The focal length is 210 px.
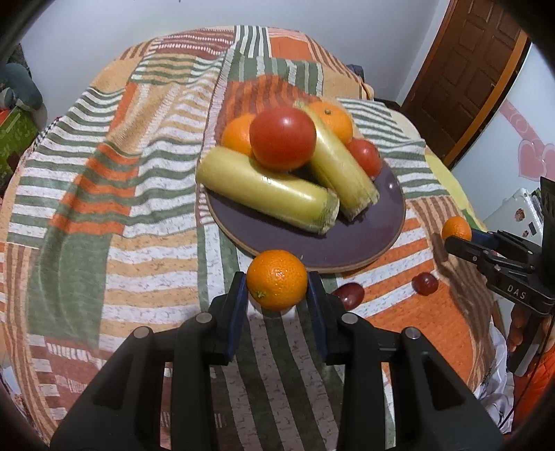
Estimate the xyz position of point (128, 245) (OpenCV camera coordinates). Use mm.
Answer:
(-126, 18, 147)

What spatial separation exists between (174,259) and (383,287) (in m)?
0.169

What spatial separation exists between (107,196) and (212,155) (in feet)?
0.409

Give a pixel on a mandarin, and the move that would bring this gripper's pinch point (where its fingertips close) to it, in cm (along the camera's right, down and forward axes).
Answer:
(276, 279), offset (0.0, -0.7, -2.6)

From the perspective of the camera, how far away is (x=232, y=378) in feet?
0.350

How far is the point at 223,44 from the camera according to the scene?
1.206 feet

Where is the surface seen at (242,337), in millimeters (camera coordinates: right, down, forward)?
(-23, 74, 123)

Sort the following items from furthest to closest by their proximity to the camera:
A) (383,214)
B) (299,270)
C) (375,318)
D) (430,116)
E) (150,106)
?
1. (430,116)
2. (150,106)
3. (383,214)
4. (375,318)
5. (299,270)

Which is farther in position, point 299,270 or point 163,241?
point 163,241

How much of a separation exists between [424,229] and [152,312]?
0.884ft

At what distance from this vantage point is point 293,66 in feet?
1.114

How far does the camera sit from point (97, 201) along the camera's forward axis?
0.513 feet

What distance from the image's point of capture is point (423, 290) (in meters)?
0.148

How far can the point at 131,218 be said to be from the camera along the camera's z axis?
16.5cm

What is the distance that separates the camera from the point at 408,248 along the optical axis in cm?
18.1

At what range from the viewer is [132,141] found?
20.9 cm

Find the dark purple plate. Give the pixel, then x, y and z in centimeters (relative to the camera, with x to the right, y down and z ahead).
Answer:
[347,250], at (5.4, 2.1, 16.1)

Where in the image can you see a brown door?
(478, 69)

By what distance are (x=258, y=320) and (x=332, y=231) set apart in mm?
94

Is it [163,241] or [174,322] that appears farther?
[163,241]
